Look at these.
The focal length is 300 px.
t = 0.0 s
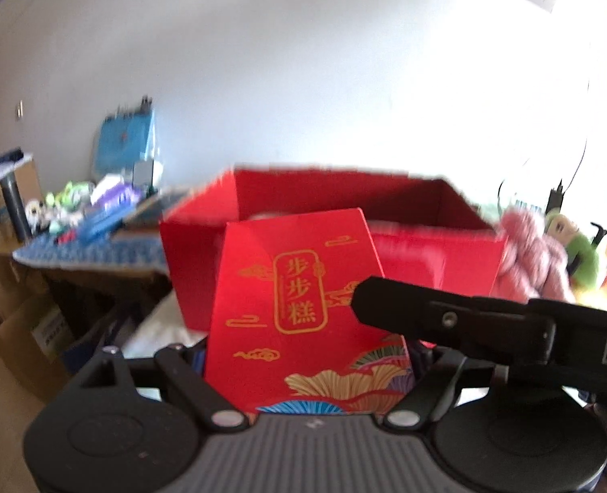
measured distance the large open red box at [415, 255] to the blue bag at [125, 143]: 0.927 meters
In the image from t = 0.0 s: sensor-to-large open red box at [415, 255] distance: 0.215 meters
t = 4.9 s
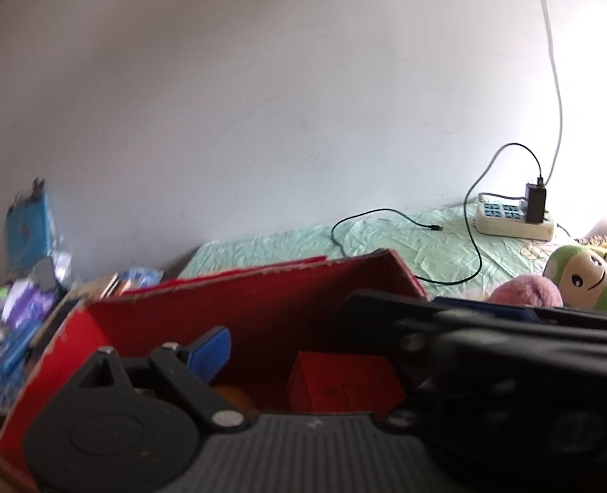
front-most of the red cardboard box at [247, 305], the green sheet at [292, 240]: the red cardboard box
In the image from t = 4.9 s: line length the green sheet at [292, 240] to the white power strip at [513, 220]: 0.434 meters
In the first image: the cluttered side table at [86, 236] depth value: 0.523 meters
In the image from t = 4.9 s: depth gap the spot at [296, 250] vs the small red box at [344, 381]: 0.353 meters
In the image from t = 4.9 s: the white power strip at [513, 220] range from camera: 0.450 meters
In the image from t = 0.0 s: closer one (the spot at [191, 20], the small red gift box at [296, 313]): the small red gift box at [296, 313]
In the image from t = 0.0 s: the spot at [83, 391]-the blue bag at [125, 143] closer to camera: the spot at [83, 391]
